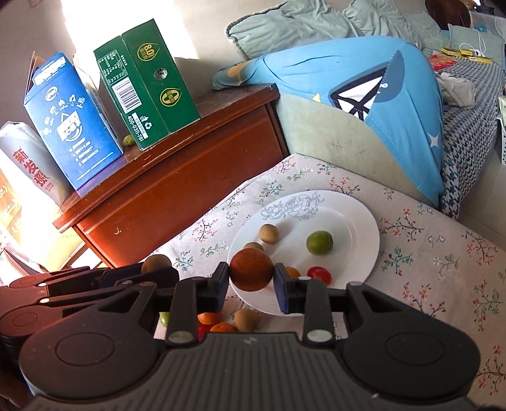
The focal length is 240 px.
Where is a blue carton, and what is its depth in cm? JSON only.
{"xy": [74, 126], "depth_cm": 34.6}
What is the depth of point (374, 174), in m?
0.325
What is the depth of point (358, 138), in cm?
31.1
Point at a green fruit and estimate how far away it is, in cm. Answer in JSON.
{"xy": [319, 242], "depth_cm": 26.6}
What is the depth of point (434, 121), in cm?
19.8
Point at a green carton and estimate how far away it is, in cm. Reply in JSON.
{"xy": [148, 85], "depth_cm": 30.1}
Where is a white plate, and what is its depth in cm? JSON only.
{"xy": [357, 228], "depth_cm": 27.9}
